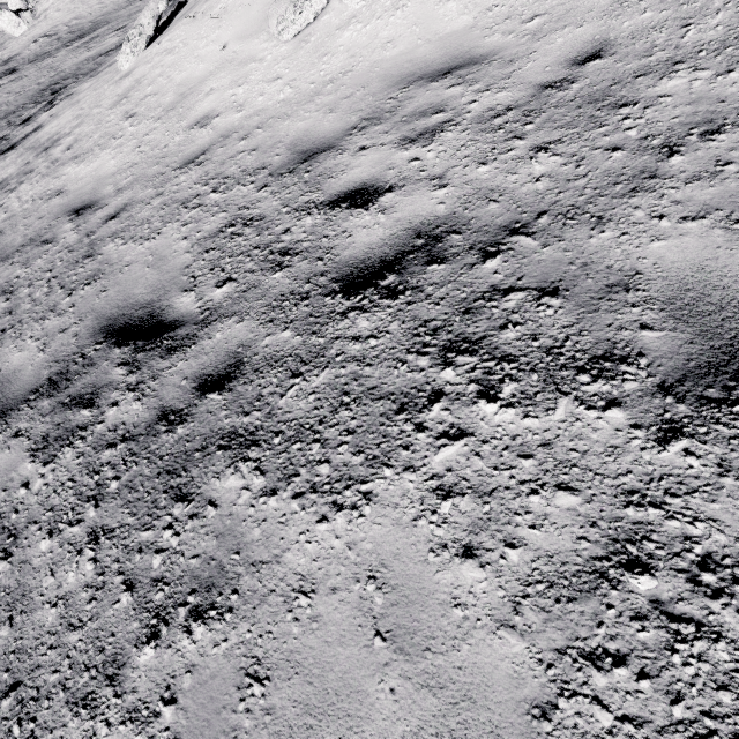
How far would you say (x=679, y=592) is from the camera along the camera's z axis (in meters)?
1.35

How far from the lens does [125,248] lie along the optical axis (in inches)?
175

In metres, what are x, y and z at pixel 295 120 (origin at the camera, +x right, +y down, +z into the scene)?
(-0.92, -3.07, 4.56)

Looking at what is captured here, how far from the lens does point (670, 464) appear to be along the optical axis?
1.55 meters

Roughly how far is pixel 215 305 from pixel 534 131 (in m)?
3.02

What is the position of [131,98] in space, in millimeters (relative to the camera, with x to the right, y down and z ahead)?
(-4638, -5267, 7188)

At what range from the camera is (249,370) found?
2.66 m

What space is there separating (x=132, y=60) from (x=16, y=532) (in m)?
10.0

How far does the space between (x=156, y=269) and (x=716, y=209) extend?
4607mm

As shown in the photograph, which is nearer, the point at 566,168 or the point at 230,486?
the point at 230,486

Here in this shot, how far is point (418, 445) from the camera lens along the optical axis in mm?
1919

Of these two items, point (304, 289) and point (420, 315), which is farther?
point (304, 289)

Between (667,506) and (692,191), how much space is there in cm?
190

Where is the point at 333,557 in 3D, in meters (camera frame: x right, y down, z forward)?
(-0.17, 0.90, 1.77)

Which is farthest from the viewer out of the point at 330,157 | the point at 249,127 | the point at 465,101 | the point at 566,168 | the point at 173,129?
the point at 173,129

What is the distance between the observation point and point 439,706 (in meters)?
1.39

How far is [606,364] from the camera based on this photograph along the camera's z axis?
1839 mm

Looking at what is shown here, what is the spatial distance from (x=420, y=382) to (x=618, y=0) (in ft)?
14.0

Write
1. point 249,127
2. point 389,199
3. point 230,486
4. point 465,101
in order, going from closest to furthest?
point 230,486 < point 389,199 < point 465,101 < point 249,127

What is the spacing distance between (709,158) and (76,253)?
21.6ft

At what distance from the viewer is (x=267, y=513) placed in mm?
1997

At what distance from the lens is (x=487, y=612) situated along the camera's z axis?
1486mm

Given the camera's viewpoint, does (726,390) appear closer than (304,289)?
Yes
